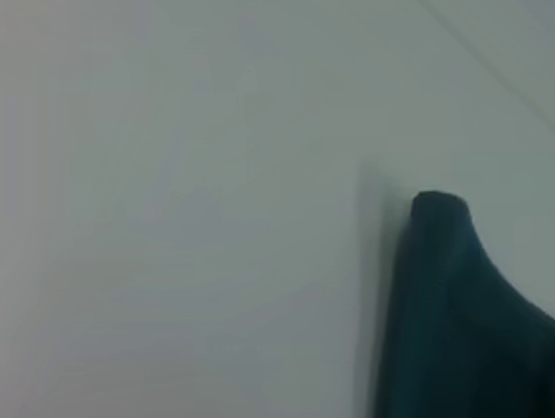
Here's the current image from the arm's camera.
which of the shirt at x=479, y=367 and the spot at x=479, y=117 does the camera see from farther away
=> the spot at x=479, y=117
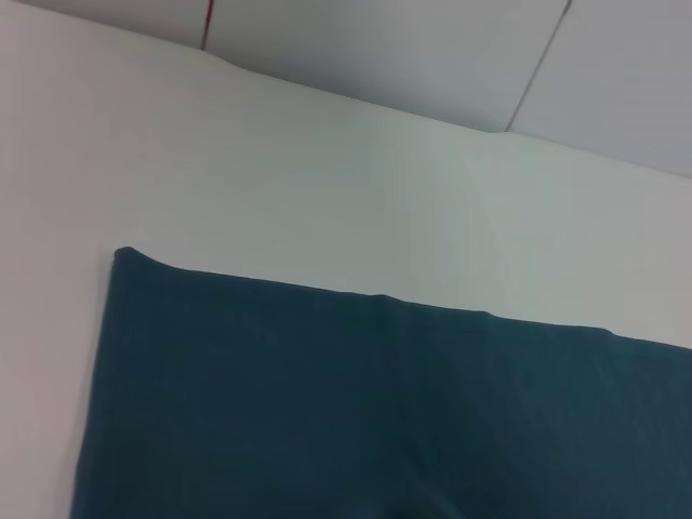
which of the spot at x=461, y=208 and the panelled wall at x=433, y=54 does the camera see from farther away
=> the panelled wall at x=433, y=54
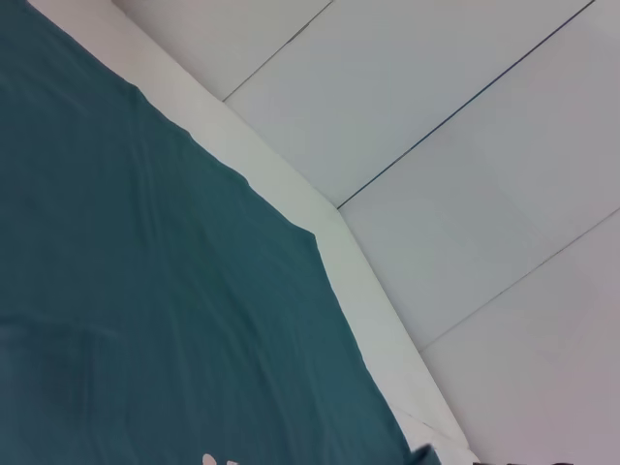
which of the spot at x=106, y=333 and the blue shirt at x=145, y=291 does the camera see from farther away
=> the blue shirt at x=145, y=291
